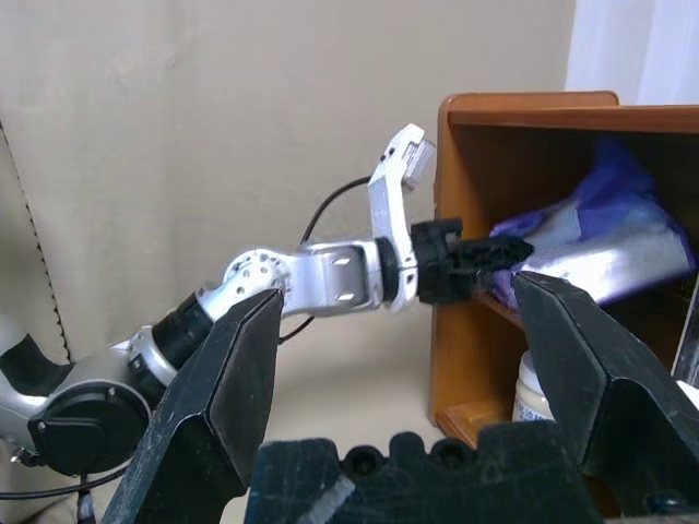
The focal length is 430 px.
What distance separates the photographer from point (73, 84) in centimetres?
62.3

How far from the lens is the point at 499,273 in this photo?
12.96 inches

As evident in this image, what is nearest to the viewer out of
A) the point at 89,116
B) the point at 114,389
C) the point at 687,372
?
the point at 687,372

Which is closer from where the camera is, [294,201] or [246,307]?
[246,307]

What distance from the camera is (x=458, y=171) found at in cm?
37.9

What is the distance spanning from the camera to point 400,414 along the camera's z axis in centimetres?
47.4

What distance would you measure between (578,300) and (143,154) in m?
0.728

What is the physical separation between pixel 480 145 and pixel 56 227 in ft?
2.181

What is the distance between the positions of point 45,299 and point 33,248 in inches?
3.62

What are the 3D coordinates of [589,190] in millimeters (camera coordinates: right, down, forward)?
(191, -57, 328)

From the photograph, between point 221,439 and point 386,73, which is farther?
point 386,73

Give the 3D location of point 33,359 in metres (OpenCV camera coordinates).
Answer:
(-0.223, 0.069, 0.298)

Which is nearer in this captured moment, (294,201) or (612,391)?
(612,391)

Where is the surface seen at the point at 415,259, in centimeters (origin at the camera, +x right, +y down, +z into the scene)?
(5.4, -0.3, 32.1)

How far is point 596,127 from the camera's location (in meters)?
0.247

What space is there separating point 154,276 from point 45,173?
0.761ft

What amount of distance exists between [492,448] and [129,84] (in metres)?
0.747

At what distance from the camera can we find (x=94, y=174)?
0.670m

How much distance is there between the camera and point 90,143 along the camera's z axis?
25.76 inches

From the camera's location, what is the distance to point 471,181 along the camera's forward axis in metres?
0.387

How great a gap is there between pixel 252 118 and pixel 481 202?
46.4 centimetres

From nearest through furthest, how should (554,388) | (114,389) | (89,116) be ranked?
(554,388)
(114,389)
(89,116)

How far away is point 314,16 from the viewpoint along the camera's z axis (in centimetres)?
68.6
